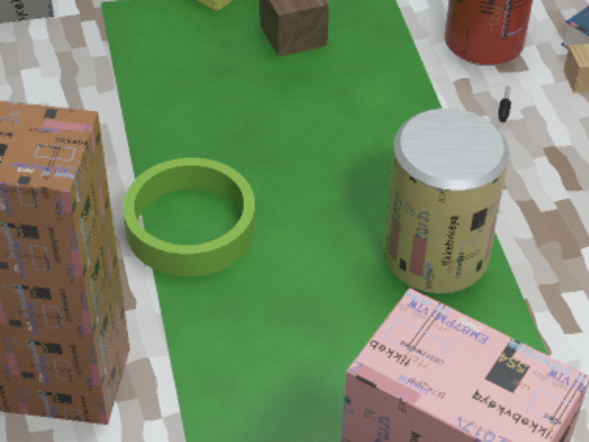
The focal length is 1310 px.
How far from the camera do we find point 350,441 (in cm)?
67.6

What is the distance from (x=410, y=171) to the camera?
0.817 m

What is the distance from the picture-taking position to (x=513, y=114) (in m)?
1.012

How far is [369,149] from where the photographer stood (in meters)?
0.982

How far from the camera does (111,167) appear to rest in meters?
0.966

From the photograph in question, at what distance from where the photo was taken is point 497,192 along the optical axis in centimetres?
83.2

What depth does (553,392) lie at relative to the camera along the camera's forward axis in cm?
62.7
